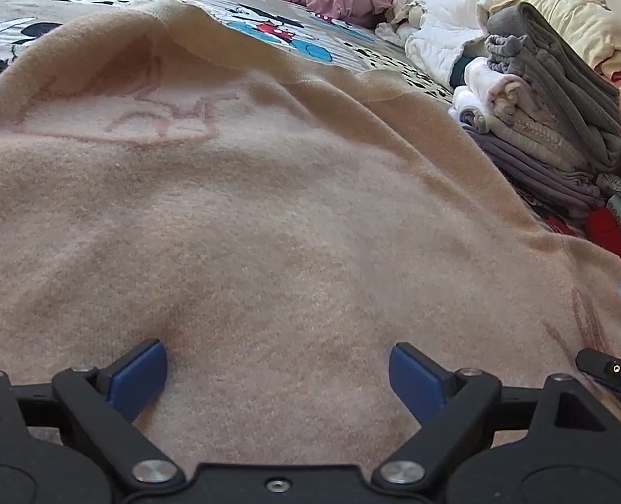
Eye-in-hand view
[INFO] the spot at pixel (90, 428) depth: 66 mm
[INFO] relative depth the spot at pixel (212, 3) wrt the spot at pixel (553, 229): 267 mm
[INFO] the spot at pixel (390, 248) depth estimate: 252 mm
